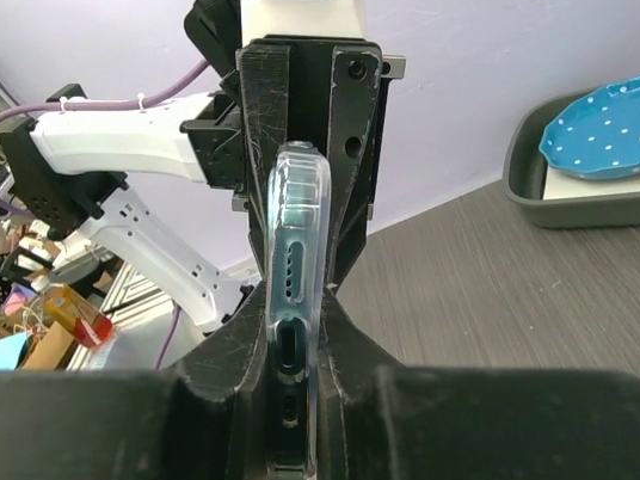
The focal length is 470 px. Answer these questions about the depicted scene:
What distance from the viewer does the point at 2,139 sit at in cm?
40.4

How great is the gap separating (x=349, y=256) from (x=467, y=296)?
0.41 m

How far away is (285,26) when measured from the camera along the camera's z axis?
0.21m

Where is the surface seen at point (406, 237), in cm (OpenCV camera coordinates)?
(13.7, -0.5, 75.1)

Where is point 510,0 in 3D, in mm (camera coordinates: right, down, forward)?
(265, -334, 656)

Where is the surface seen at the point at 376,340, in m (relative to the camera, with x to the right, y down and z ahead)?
(0.074, 0.133, 0.621)

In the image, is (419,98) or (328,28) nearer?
(328,28)

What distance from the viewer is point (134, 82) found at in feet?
2.37

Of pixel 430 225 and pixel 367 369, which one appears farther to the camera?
pixel 430 225

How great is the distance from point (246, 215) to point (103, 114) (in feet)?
1.59

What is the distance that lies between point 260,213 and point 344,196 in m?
0.05

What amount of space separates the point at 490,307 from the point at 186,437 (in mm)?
575

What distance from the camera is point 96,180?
474 mm

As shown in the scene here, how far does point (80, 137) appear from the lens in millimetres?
394

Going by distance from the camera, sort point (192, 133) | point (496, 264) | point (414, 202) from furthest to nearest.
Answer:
1. point (414, 202)
2. point (496, 264)
3. point (192, 133)

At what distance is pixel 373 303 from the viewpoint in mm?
676

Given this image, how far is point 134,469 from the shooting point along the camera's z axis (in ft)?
0.11

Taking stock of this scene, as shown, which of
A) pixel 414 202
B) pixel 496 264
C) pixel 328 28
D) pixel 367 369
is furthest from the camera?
pixel 414 202

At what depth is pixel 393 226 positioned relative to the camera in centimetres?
78.9

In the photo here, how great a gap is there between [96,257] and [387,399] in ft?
4.98

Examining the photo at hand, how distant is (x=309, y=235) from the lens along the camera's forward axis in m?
0.11

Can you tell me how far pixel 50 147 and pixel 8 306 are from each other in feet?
9.99

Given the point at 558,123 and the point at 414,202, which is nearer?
the point at 558,123
